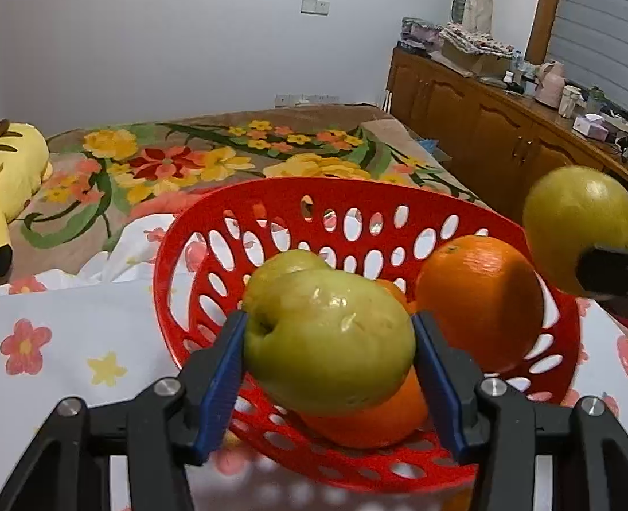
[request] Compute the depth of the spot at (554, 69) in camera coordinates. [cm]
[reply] 124.1 cm
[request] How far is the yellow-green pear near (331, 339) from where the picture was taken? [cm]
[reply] 9.0 cm
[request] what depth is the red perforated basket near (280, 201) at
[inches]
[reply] 10.5 in
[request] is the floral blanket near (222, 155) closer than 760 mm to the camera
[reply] nope
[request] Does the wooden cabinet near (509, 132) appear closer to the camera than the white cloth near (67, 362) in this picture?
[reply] nope
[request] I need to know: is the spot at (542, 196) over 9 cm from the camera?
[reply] yep
